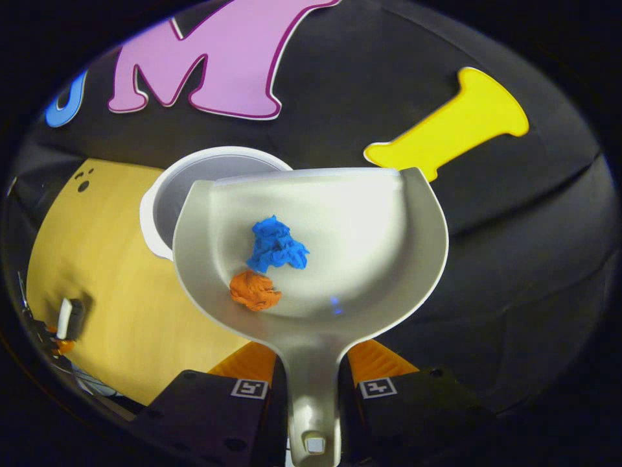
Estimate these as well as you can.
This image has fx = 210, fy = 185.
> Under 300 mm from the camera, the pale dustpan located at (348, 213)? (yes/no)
Yes
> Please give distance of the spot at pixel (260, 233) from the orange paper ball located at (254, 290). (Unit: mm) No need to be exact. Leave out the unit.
51
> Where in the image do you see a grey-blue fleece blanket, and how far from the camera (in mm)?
Not in frame
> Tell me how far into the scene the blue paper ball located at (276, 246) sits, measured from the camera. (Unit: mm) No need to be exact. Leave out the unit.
154
